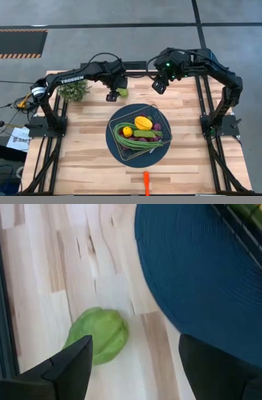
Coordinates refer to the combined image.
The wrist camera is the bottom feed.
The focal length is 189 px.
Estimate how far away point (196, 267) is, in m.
0.250
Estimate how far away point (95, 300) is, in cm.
27.2
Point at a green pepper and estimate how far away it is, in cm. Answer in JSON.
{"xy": [99, 334], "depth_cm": 21.3}
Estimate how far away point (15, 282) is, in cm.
29.3
